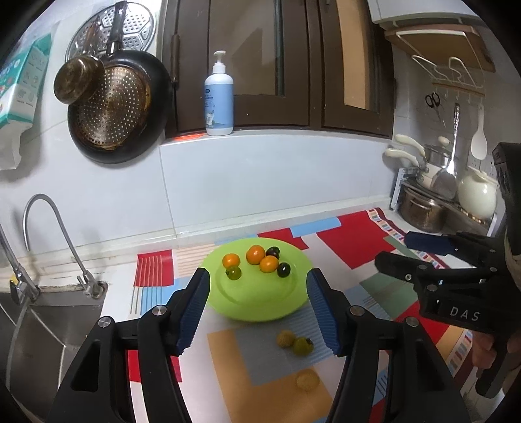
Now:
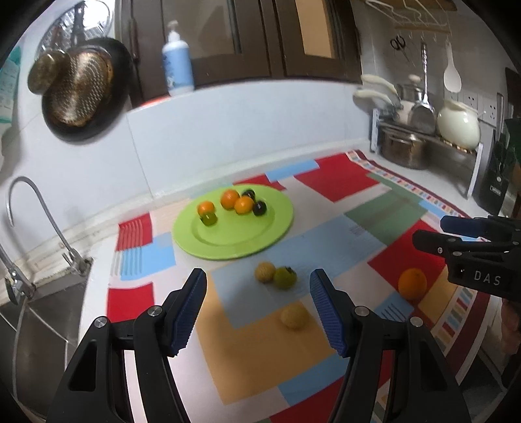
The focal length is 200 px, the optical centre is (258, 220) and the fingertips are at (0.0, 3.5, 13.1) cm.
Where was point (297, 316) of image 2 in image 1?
[310, 380]
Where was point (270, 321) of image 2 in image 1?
[286, 382]
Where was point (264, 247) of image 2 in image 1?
[286, 314]
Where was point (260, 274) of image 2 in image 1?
[281, 341]
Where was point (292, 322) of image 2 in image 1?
[305, 385]
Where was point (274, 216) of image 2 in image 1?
[296, 280]
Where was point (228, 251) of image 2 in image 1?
[251, 312]
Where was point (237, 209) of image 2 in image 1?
[262, 267]
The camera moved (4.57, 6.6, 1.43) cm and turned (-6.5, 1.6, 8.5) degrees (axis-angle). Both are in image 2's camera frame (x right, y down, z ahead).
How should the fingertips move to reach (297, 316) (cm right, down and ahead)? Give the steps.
Match in image 1: (310, 380)
Lens distortion: too large to triangulate
Depth ≈ 18.6 cm
Right of the camera ≈ 4.0 cm
Down from the camera ≈ 9.8 cm
Offset = (right, down, depth) - fingertips = (4.0, 9.8, 18.6) - (0.0, 3.5, 13.1) = (4.0, 6.3, 5.5) cm
Would closing now pinch that exact spot? no
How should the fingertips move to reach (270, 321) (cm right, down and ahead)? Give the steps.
Match in image 1: (286, 382)
Lens distortion: too large to triangulate
Depth ≈ 20.4 cm
Right of the camera ≈ 1.4 cm
Down from the camera ≈ 11.3 cm
Offset = (right, down, depth) - fingertips = (1.4, 11.3, 20.4) - (0.0, 3.5, 13.1) = (1.4, 7.8, 7.3) cm
Would closing now pinch that exact spot? no
